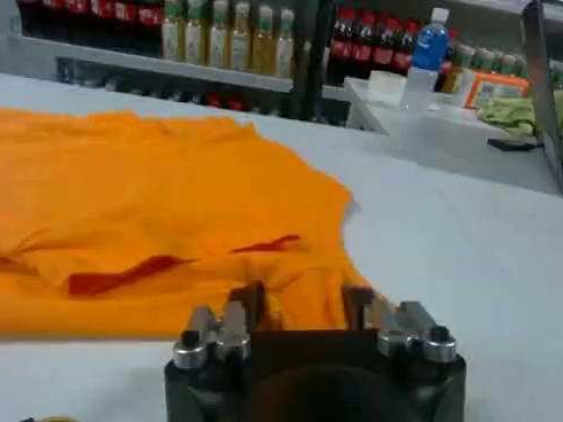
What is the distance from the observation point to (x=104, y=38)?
122.9 cm

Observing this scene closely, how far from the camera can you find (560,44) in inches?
49.44

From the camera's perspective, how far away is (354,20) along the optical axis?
46.18 inches

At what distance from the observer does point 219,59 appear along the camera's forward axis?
3.965 ft

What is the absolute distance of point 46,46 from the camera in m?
1.20

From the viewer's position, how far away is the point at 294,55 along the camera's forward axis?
1.20 metres

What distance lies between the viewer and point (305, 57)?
117.4 centimetres

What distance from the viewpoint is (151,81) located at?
127.2 cm

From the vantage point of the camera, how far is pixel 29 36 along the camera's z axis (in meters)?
1.22
